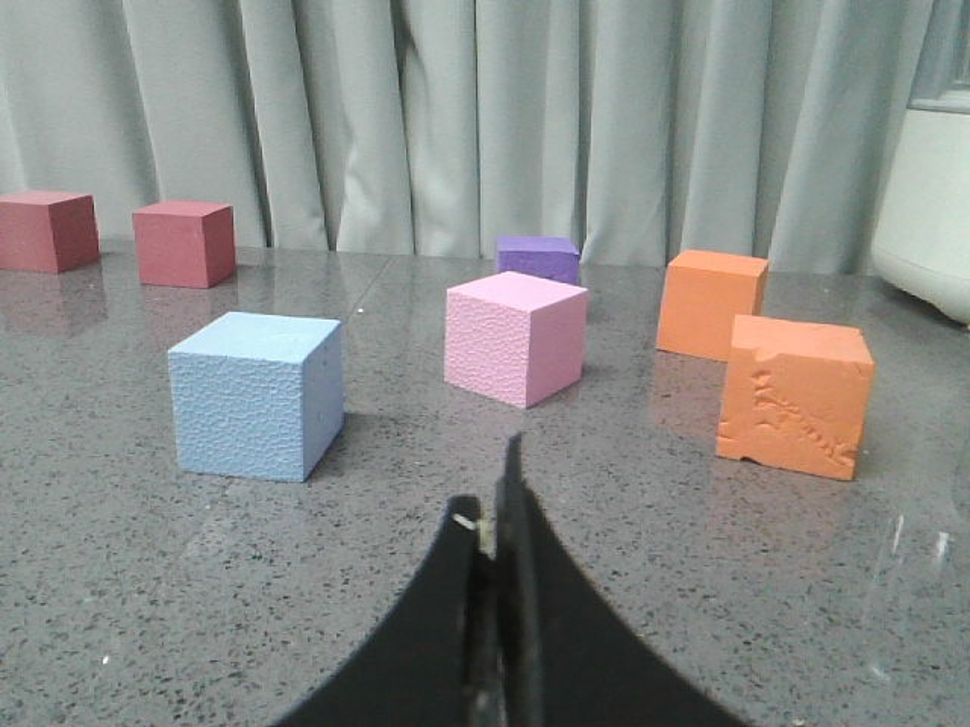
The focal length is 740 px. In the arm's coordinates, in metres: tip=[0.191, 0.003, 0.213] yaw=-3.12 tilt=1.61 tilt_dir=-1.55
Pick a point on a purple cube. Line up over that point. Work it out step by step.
Purple cube: pixel (550, 258)
Spot straight below the gripper: below the picture
Gap right in the picture ≈ 0.045 m
Gap up in the picture ≈ 0.439 m
Picture right, in the arm's axes = (cos(yaw), sin(yaw)) = (cos(-3.12), sin(-3.12)) = (-1.000, -0.022)
Picture up, in the arm's axes = (-sin(yaw), cos(yaw)) = (0.022, -1.000)
Move = gap right × picture right + gap up × picture up = 0.045 × (-1.000, -0.022) + 0.439 × (0.022, -1.000) = (-0.035, -0.440) m
Target = tip + move = (0.191, 0.003) + (-0.035, -0.440) = (0.156, -0.437) m
Distance to move = √((-0.035)² + (-0.440)²) = 0.441 m
Lined up already (within 0.02 m)? 0.441 ≥ 0.02, so no
